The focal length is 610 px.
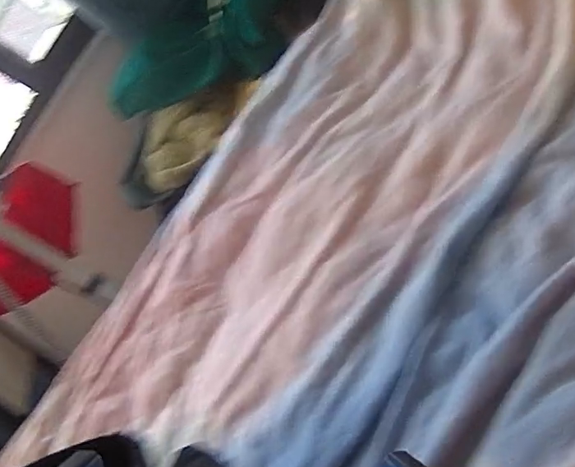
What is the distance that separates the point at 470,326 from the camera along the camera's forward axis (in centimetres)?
27.3

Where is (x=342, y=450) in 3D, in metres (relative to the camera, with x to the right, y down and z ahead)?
(0.028, 0.106, 0.289)

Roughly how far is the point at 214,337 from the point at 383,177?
0.190 m

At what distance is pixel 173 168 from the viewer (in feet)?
5.079

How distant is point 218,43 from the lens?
1.401 meters

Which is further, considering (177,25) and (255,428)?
(177,25)

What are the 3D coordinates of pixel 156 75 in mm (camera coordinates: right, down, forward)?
(-335, -423, 1556)

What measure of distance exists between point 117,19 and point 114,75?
21.8 cm

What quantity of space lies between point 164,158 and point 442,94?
49.10 inches

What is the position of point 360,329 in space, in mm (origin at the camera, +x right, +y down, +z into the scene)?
(41, 53, 338)

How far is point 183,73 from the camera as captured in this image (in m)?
1.552

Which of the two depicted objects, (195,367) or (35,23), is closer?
(195,367)

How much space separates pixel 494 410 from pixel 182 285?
390 millimetres

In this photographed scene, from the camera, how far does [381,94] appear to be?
47.3 centimetres

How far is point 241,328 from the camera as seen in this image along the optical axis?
1.500 ft

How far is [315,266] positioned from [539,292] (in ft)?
0.633

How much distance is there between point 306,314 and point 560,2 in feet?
0.860

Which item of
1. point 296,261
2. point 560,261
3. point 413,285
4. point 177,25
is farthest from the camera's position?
point 177,25

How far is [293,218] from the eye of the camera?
47.7 cm

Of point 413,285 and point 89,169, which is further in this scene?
point 89,169

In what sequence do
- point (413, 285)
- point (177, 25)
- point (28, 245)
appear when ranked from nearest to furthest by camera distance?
point (413, 285)
point (28, 245)
point (177, 25)

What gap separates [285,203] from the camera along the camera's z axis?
0.499 meters

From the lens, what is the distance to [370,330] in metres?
0.332
